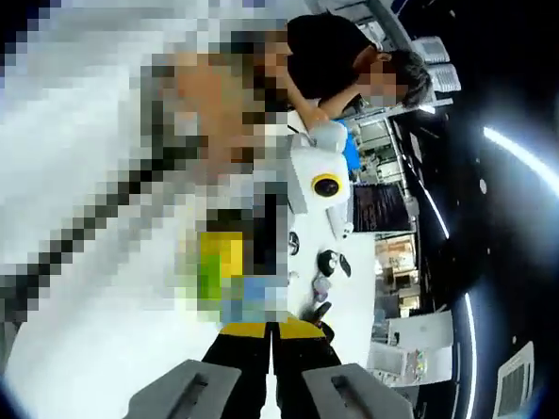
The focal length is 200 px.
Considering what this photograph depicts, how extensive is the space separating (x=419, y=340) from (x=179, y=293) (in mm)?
4858

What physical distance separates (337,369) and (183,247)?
7.37 inches

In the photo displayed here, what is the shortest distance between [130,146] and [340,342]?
2.210 ft

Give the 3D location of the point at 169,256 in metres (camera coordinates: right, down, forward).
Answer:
(-0.111, 0.046, 0.174)

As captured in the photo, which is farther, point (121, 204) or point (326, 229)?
point (326, 229)

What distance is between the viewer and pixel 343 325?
1.740ft

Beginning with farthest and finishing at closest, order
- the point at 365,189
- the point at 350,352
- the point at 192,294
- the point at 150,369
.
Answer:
the point at 365,189, the point at 350,352, the point at 192,294, the point at 150,369

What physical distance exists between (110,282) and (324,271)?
41.9 cm

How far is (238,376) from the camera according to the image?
0.154ft

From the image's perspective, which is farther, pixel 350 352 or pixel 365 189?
pixel 365 189

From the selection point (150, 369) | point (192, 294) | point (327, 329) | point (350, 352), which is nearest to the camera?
point (150, 369)

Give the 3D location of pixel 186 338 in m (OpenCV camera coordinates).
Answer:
(-0.096, 0.132, 0.156)

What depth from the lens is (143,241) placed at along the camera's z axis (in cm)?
15.5

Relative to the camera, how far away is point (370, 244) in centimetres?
127.2

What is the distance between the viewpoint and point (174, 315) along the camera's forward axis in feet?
0.514

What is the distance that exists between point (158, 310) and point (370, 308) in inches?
44.74

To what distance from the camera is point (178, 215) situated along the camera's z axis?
0.195 m

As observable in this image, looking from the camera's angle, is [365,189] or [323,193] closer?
[323,193]

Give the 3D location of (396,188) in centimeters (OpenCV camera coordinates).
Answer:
(53.3, -10.2, 79.5)

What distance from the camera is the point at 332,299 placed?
0.489 metres

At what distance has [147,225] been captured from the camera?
0.162m

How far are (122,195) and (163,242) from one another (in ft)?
0.210

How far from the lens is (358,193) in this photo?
83.3 cm
